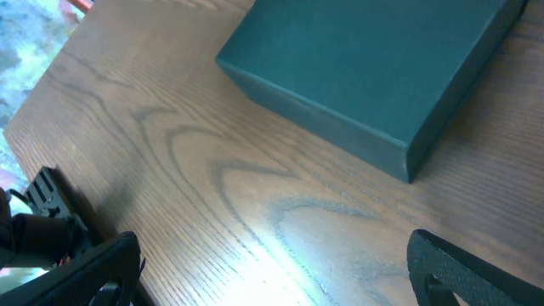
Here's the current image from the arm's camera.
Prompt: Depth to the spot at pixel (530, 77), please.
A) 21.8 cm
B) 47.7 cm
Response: A)

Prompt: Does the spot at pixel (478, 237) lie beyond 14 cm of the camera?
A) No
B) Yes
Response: B)

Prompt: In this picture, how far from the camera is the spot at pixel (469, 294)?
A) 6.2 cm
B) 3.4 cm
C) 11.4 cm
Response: A)

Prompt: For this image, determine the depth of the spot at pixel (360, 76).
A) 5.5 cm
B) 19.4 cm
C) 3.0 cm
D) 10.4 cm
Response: B)

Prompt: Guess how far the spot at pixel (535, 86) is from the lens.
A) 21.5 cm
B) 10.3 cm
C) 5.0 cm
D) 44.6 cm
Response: A)

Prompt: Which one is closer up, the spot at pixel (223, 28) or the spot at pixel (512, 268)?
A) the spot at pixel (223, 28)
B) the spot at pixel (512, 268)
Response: B)

